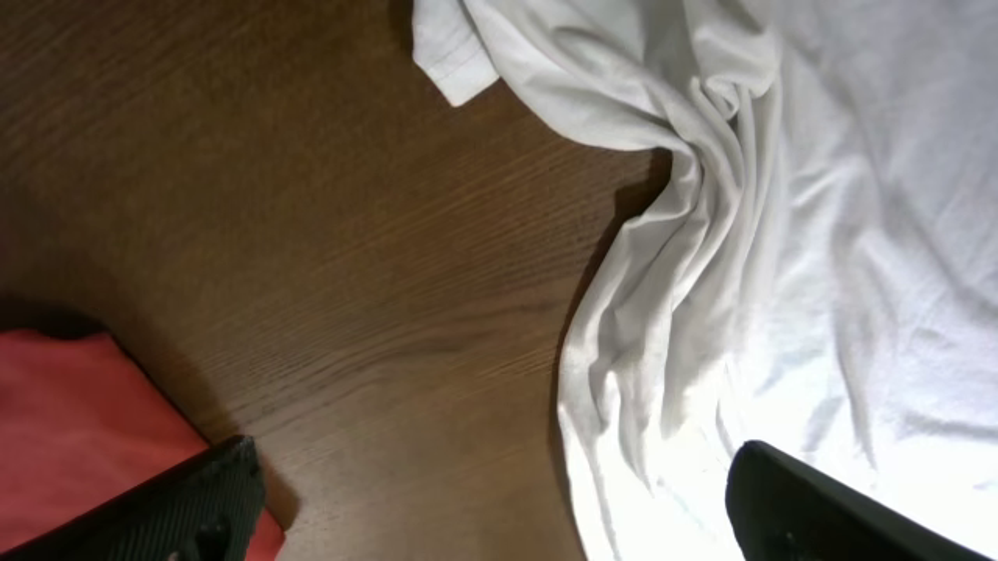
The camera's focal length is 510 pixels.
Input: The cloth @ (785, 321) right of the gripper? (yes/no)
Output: Yes.
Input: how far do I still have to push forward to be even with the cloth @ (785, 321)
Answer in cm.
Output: Still 14.4 cm.
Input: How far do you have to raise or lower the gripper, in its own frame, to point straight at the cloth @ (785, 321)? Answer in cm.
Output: Move the gripper 5.0 cm down.
